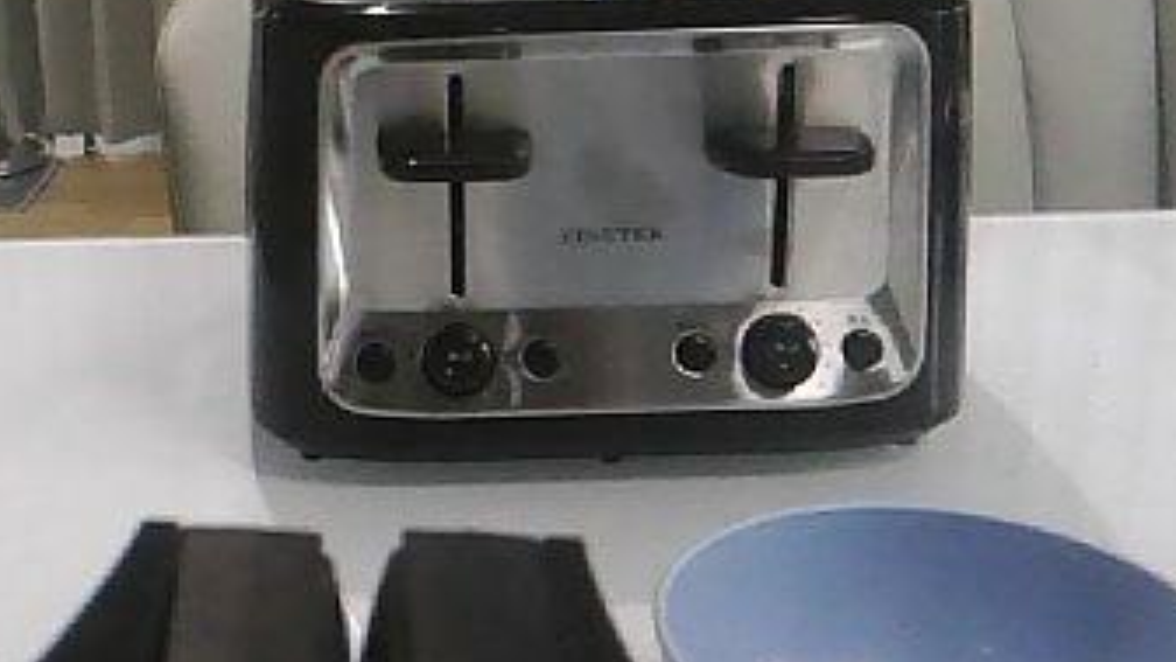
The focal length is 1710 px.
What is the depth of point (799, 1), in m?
0.576
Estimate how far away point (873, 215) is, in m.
0.593
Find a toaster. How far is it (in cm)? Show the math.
Location: (614, 190)
Opposite edges: (250, 196), (964, 182)
Size in the image = √((964 - 250)² + (196 - 182)²) = 714 px
Actual size ≈ 24.7 cm
Depth = focal length · actual size / size in the image = 1710 · 24.7 / 714 = 59.2 cm
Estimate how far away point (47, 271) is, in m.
0.857
